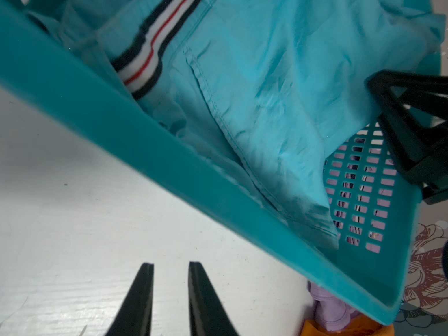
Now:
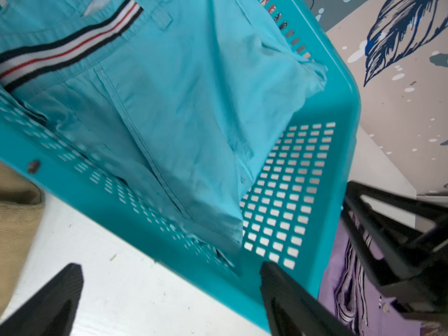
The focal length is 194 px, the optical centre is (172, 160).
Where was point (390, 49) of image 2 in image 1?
out of view
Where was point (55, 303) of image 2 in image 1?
on the gripper
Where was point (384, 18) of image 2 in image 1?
out of view
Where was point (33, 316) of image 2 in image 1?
on the gripper
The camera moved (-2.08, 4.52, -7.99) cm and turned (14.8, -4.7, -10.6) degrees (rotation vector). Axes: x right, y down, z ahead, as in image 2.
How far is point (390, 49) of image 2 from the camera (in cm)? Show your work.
Same point in image 1: out of view, so can't triangulate
Depth: about 32.8 cm
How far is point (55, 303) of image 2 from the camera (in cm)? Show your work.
Same point in image 1: it moves with the camera, so can't triangulate
Depth: about 7.3 cm
